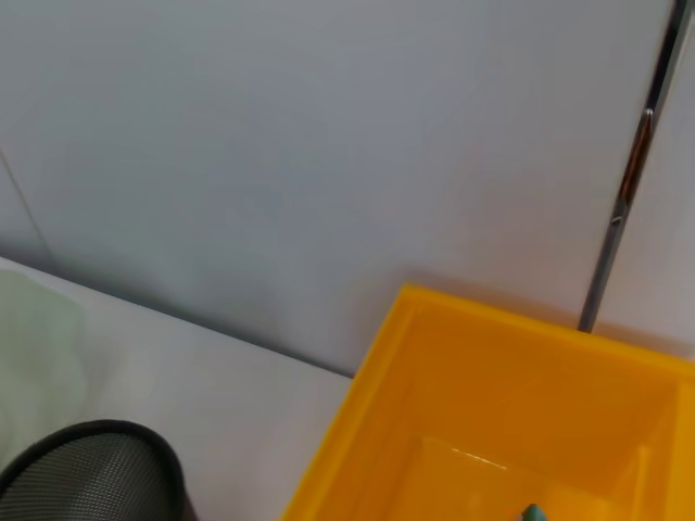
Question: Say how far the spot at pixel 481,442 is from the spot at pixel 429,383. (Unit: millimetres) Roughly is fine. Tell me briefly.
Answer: Roughly 50mm.

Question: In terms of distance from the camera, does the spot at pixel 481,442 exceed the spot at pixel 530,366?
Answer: Yep

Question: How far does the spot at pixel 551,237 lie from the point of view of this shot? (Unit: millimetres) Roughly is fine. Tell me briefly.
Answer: About 303mm.

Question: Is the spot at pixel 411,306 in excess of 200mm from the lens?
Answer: Yep

